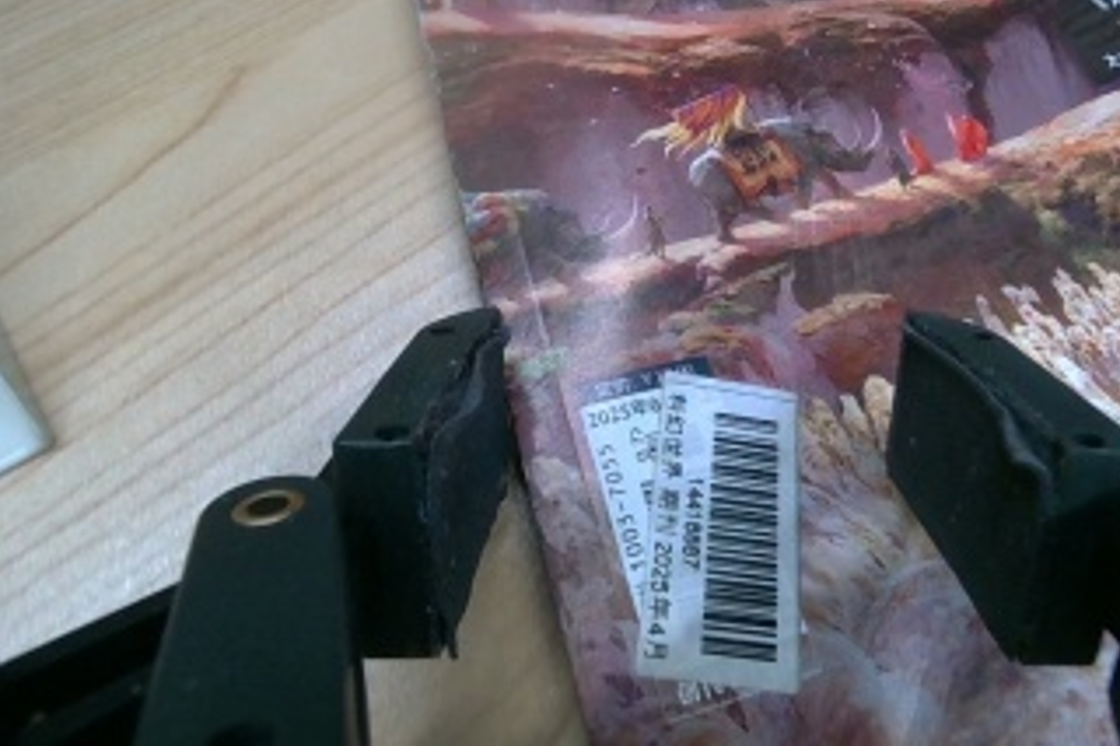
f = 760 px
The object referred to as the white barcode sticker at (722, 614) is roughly 0.034 m long.
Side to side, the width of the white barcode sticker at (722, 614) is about 0.017 m.
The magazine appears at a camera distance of 0.129 m.
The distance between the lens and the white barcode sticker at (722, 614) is 0.086 m.
